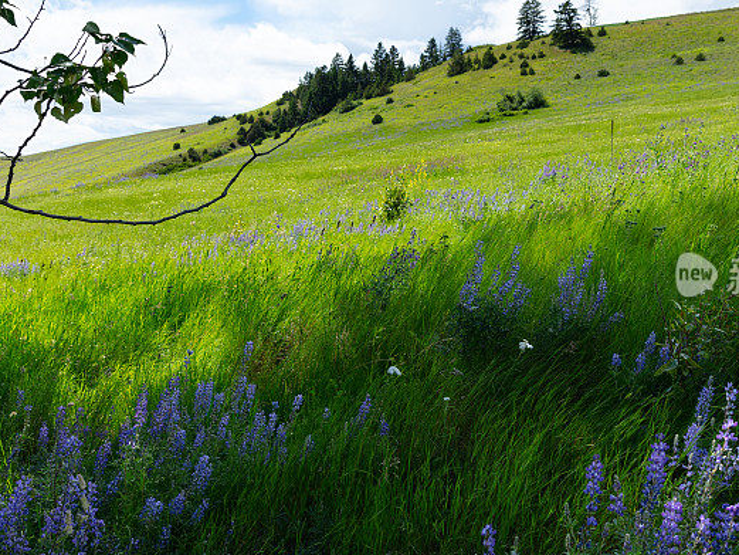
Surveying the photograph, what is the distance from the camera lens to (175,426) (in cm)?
224

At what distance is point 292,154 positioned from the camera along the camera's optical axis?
49.7m

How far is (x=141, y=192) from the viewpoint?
3237 cm

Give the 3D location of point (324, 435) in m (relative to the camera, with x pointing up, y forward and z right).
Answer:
(-0.64, 2.30, -0.18)

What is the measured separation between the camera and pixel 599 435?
210 centimetres

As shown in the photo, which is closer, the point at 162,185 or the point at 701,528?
the point at 701,528

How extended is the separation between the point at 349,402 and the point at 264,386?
0.49m

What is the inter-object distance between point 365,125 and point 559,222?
57880mm

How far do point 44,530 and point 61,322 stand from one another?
2.48m

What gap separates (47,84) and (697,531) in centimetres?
263

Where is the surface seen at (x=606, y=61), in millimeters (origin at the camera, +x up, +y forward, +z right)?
(27541, 68059, 30256)

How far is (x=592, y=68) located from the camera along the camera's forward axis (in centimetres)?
6589

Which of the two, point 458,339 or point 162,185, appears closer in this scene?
point 458,339

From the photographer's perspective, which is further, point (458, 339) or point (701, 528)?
point (458, 339)

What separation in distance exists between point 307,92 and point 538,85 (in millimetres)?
67194

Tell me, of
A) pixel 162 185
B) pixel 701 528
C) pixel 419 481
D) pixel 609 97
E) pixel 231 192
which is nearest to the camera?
pixel 701 528

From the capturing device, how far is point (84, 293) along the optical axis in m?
4.60

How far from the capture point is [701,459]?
1707 millimetres

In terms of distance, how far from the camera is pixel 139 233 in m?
19.0

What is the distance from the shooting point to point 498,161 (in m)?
24.3

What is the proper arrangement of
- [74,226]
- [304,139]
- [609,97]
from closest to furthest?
[74,226], [609,97], [304,139]

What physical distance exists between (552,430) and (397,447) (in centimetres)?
64

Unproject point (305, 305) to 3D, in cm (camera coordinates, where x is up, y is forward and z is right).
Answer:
(-19, 375, -41)
